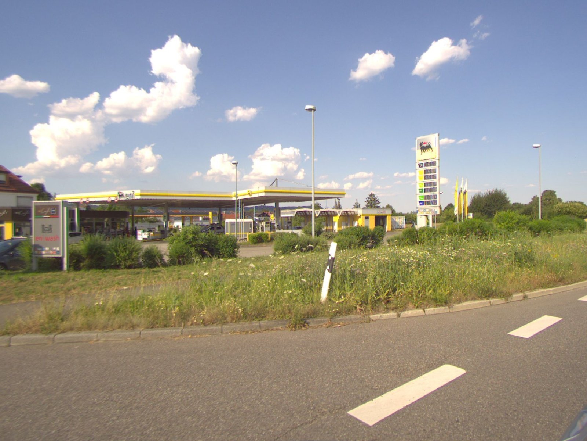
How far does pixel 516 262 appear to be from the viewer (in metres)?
8.85

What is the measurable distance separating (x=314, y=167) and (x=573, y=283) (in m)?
13.8

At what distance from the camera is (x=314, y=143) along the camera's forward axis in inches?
780

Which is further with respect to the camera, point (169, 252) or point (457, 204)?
point (457, 204)

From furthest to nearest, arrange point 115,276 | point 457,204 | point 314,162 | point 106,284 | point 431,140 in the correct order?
1. point 457,204
2. point 431,140
3. point 314,162
4. point 115,276
5. point 106,284

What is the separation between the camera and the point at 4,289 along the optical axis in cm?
772

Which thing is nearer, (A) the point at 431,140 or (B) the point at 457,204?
(A) the point at 431,140

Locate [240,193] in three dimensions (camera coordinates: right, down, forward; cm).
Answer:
(-633, -324, 4468)

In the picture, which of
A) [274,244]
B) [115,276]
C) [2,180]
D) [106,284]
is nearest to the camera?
[106,284]

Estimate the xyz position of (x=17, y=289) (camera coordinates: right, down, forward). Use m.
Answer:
(-5.57, 1.34, 7.71)

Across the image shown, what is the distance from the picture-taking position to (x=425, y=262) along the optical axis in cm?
746

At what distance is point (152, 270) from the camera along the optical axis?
421 inches

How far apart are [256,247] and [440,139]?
65.8ft

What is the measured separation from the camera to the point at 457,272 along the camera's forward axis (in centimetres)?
757

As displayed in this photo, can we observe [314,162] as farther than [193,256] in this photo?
Yes

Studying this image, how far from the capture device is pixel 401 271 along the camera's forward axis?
686cm

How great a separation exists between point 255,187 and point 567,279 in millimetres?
35327

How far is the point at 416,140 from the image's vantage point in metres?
23.4

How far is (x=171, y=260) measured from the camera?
13.2 meters

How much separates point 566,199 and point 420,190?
42436mm

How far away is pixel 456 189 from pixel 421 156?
136ft

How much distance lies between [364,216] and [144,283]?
62072 mm

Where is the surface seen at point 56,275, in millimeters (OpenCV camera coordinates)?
(-6042, 1358, 9674)
